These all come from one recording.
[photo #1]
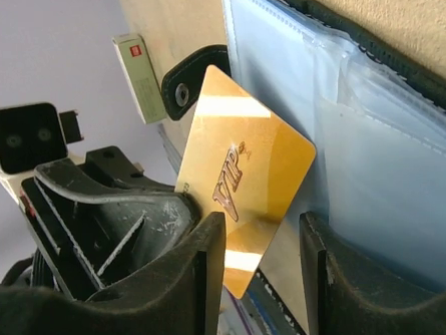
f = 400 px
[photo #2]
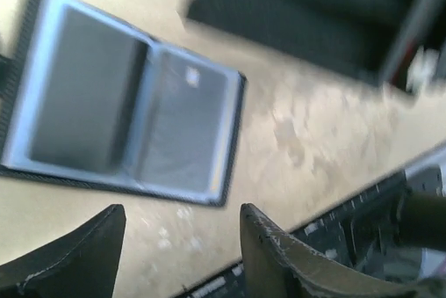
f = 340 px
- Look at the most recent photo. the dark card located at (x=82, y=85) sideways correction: Left 6 centimeters.
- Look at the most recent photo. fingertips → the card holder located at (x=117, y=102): 9 centimeters.
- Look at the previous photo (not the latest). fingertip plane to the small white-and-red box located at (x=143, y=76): 34 centimeters.
